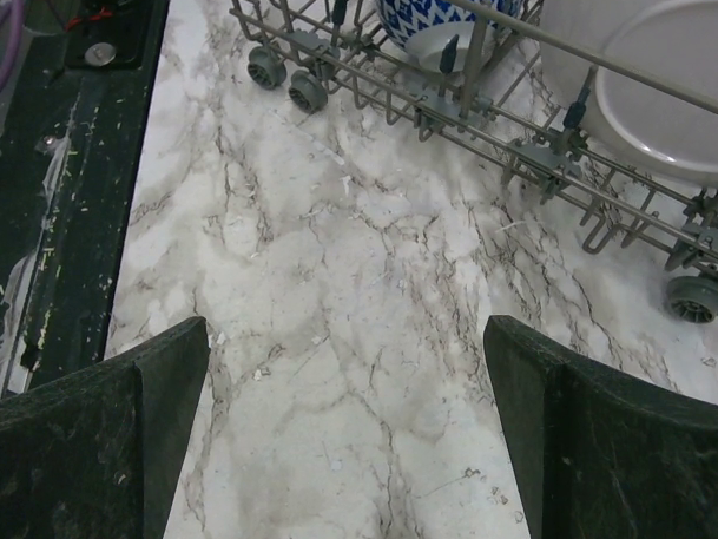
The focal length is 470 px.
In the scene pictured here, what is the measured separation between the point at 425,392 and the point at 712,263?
7.61 inches

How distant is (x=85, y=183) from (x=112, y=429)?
363mm

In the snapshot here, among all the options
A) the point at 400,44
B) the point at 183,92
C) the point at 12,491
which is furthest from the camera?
the point at 183,92

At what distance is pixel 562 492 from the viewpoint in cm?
9.3

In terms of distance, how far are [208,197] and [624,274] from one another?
0.324 m

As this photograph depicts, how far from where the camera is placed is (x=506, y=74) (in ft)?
1.346

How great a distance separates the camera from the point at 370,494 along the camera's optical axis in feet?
0.933

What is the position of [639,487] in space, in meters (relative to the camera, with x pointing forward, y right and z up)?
(0.067, 0.042, -0.032)

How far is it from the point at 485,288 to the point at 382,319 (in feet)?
0.253

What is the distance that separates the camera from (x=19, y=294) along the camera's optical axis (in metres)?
0.349

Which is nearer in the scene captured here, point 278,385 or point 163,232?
point 278,385

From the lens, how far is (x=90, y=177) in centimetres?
39.2

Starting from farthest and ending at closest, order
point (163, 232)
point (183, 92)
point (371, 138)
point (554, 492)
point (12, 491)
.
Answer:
point (183, 92)
point (371, 138)
point (163, 232)
point (554, 492)
point (12, 491)

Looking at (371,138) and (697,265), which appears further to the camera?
(371,138)

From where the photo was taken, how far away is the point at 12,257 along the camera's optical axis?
0.361 meters

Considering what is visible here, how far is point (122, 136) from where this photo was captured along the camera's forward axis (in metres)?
0.407

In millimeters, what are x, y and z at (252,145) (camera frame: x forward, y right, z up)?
(395, -90, 105)

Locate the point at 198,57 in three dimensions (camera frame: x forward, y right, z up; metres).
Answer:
(0.440, -0.152, 0.202)

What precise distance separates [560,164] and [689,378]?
170 mm

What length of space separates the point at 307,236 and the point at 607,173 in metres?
0.244

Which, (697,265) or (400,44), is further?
(400,44)

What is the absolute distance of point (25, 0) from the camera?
482 millimetres

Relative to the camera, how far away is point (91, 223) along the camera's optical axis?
374mm
